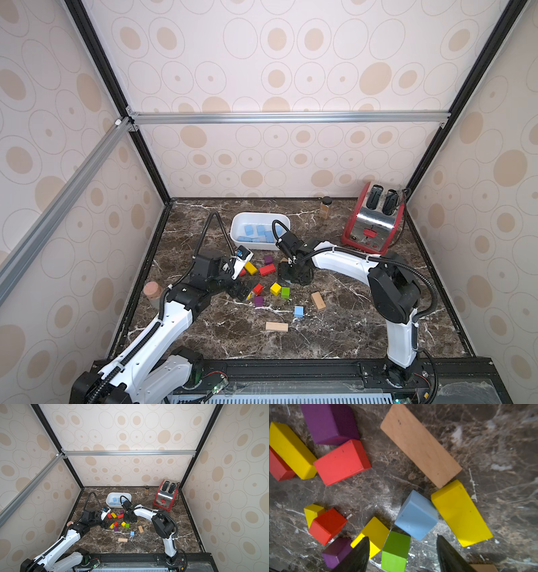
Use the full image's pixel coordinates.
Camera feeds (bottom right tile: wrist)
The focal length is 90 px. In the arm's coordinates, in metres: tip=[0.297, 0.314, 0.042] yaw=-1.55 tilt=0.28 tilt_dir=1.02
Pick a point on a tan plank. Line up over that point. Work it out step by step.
Tan plank: at (420, 445)
Going straight down, the gripper lands at: (409, 521)
Offset right in the picture ≈ 0.012 m
Offset up in the picture ≈ 0.085 m
Picture right, in the arm's axes = (cos(yaw), sin(yaw)) = (cos(-1.55), sin(-1.55)) = (0.021, -1.000)
Picture up, in the arm's axes = (-sin(yaw), cos(yaw)) = (1.000, 0.021)
Move = offset right * picture right + offset up * picture up = 0.012 * (0.021, -1.000) + 0.085 * (1.000, 0.021) = (0.085, -0.010) m
Goal = tip + move = (0.297, 0.314) + (0.085, -0.010) = (0.382, 0.304) m
Distance to move = sqrt(0.085^2 + (-0.010)^2) = 0.086 m
Lined up already (within 0.02 m)? 0.086 >= 0.02, so no
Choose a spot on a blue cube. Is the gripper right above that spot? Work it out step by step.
Blue cube: at (416, 516)
Going straight down, the gripper lands at: (409, 521)
Offset right in the picture ≈ 0.012 m
Offset up in the picture ≈ 0.029 m
Picture right, in the arm's axes = (cos(yaw), sin(yaw)) = (cos(-1.55), sin(-1.55)) = (0.021, -1.000)
Picture up, in the arm's axes = (-sin(yaw), cos(yaw)) = (1.000, 0.021)
Move = offset right * picture right + offset up * picture up = 0.012 * (0.021, -1.000) + 0.029 * (1.000, 0.021) = (0.029, -0.011) m
Goal = tip + move = (0.297, 0.314) + (0.029, -0.011) = (0.326, 0.303) m
Distance to move = sqrt(0.029^2 + (-0.011)^2) = 0.031 m
Lined up (within 0.02 m)? 0.031 >= 0.02, so no
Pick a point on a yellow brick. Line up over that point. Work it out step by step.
Yellow brick: at (461, 513)
Going straight down, the gripper lands at: (409, 521)
Offset right in the picture ≈ 0.053 m
Offset up in the picture ≈ 0.029 m
Picture right, in the arm's axes = (cos(yaw), sin(yaw)) = (cos(-1.55), sin(-1.55)) = (0.021, -1.000)
Picture up, in the arm's axes = (-sin(yaw), cos(yaw)) = (1.000, 0.021)
Move = offset right * picture right + offset up * picture up = 0.053 * (0.021, -1.000) + 0.029 * (1.000, 0.021) = (0.030, -0.052) m
Goal = tip + move = (0.297, 0.314) + (0.030, -0.052) = (0.327, 0.262) m
Distance to move = sqrt(0.030^2 + (-0.052)^2) = 0.060 m
Lined up already (within 0.02 m)? 0.060 >= 0.02, so no
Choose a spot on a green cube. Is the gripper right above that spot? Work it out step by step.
Green cube: at (395, 549)
Going straight down, the gripper lands at: (409, 521)
Offset right in the picture ≈ -0.010 m
Offset up in the picture ≈ -0.022 m
Picture right, in the arm's axes = (cos(yaw), sin(yaw)) = (cos(-1.55), sin(-1.55)) = (0.021, -1.000)
Picture up, in the arm's axes = (-sin(yaw), cos(yaw)) = (1.000, 0.021)
Move = offset right * picture right + offset up * picture up = -0.010 * (0.021, -1.000) + (-0.022) * (1.000, 0.021) = (-0.022, 0.010) m
Goal = tip + move = (0.297, 0.314) + (-0.022, 0.010) = (0.275, 0.324) m
Distance to move = sqrt((-0.022)^2 + 0.010^2) = 0.024 m
Lined up (within 0.02 m)? 0.024 >= 0.02, so no
